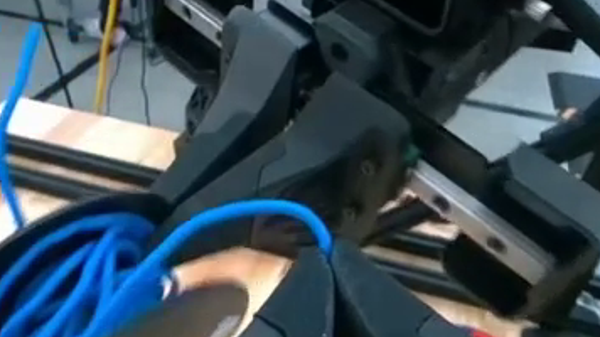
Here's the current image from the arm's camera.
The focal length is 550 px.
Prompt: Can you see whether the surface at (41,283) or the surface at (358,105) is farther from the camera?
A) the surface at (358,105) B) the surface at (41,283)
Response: A

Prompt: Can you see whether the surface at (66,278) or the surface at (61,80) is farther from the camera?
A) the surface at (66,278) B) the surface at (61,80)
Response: B

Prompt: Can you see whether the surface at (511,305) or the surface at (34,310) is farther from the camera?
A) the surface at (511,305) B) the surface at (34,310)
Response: A

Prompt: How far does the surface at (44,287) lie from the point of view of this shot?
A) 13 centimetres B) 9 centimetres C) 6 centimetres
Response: A

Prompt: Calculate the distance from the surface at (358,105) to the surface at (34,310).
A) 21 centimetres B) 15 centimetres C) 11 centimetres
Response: C

